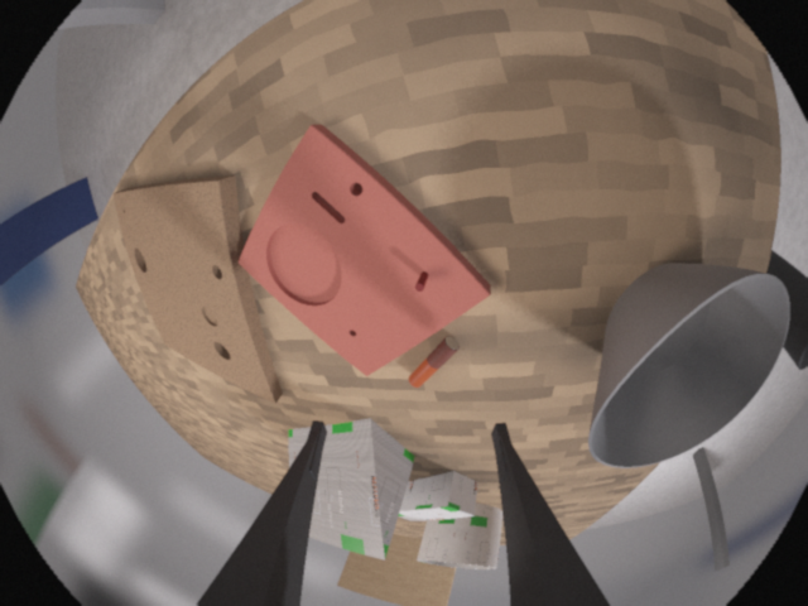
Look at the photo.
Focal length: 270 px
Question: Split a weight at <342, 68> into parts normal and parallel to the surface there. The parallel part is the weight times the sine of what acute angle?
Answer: 0 degrees

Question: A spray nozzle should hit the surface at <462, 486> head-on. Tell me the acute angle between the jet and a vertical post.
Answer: 90 degrees

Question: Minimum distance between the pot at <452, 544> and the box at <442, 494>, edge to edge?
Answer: 1.7 inches

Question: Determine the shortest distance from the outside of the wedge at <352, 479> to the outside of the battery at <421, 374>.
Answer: 3.1 inches

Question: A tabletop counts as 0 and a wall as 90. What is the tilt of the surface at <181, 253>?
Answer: 0 degrees

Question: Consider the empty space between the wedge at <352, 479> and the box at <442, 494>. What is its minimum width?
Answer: 1.9 inches

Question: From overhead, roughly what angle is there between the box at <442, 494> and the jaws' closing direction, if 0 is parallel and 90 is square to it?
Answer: 52 degrees

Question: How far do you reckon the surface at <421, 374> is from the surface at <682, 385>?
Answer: 7.1 inches

